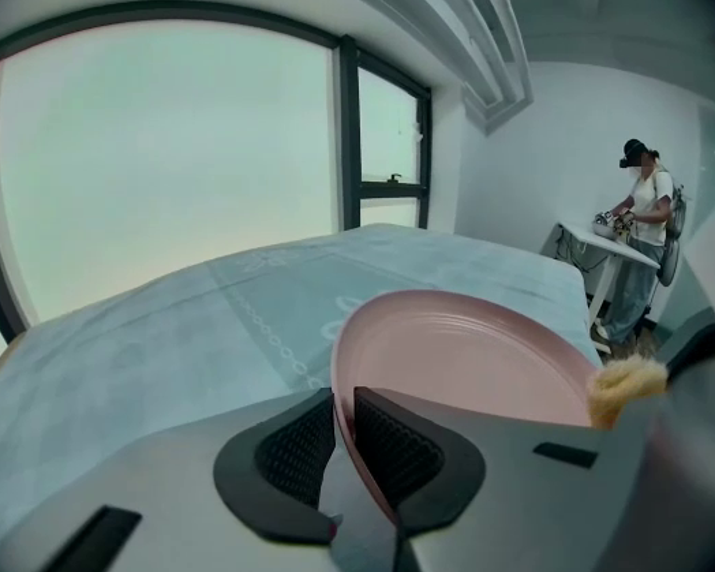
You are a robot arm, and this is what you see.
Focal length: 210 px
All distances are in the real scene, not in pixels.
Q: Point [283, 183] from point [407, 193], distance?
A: Approx. 105.0 centimeters.
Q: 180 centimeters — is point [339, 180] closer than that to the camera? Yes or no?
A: Yes.
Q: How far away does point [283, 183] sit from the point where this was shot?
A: Approx. 90.2 centimeters.
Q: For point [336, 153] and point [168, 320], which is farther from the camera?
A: Point [336, 153].
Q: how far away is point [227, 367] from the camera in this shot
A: Approx. 18.3 centimeters.
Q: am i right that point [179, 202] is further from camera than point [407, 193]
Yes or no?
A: No.
